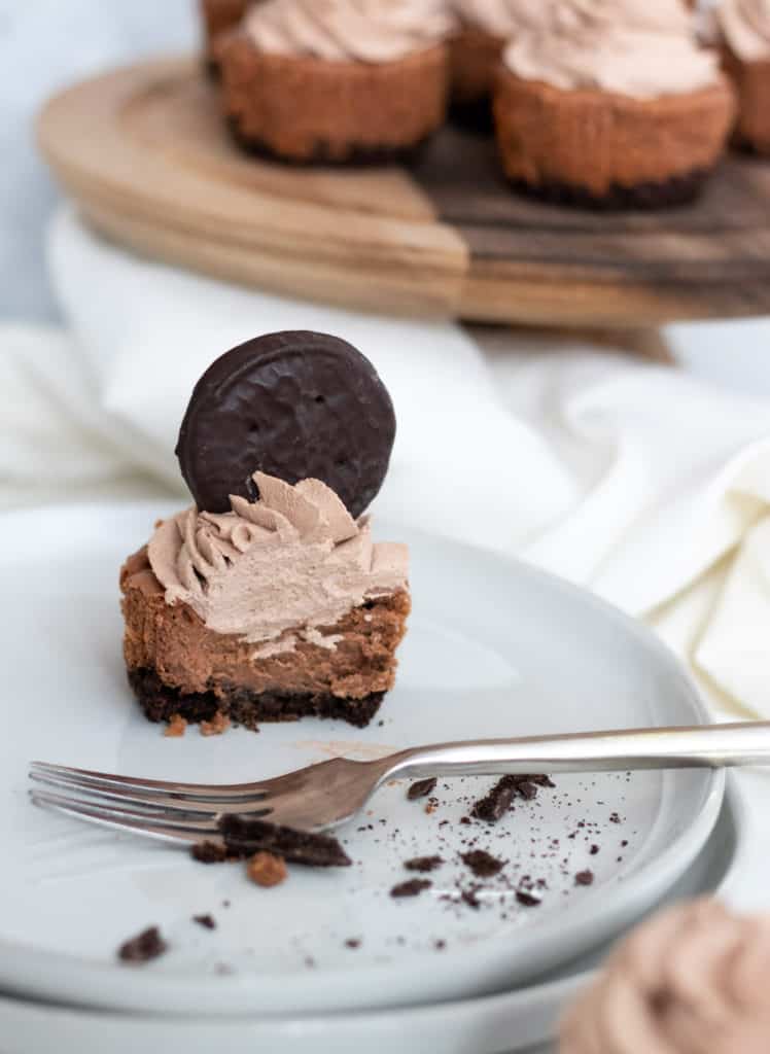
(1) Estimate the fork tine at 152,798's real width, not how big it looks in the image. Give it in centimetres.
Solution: 0.3
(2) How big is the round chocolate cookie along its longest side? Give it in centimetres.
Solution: 4.0
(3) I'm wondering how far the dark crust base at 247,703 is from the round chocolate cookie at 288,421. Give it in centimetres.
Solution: 5.4
